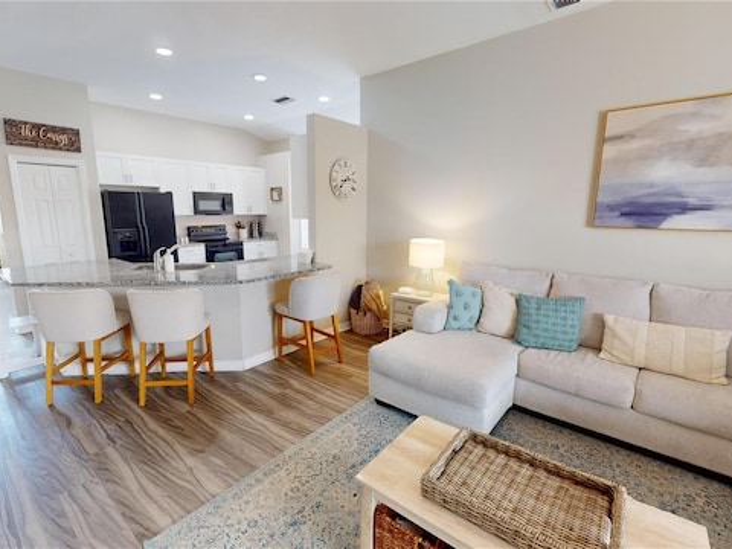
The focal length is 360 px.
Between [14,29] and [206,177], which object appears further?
[206,177]

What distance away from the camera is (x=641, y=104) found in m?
2.57

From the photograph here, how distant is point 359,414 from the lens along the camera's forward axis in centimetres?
246

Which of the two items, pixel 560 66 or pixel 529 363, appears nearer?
pixel 529 363

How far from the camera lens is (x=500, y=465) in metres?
1.29

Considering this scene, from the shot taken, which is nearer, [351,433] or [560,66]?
[351,433]

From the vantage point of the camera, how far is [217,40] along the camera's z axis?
2912 millimetres

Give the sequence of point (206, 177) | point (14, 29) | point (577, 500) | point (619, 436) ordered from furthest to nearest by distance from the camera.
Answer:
point (206, 177) → point (14, 29) → point (619, 436) → point (577, 500)

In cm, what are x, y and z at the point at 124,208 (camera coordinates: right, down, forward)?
(-304, -83, 422)

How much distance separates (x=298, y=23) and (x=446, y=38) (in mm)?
1246

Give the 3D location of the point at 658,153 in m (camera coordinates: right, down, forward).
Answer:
(1.93, -0.81, 2.54)

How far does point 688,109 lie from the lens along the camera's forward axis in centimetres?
243

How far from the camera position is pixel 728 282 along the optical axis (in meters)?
2.47

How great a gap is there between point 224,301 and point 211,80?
256 cm

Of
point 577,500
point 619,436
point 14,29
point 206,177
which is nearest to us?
point 577,500

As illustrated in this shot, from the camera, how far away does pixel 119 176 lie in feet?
14.9

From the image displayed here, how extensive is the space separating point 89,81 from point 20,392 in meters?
3.31

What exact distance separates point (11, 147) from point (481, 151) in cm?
466

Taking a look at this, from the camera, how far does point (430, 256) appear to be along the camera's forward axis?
3359mm

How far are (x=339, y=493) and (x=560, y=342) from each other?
1.72m

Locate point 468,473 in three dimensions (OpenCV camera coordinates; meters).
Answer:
(0.34, 0.67, 1.23)

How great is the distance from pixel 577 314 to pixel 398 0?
2473mm

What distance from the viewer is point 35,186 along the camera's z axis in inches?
141
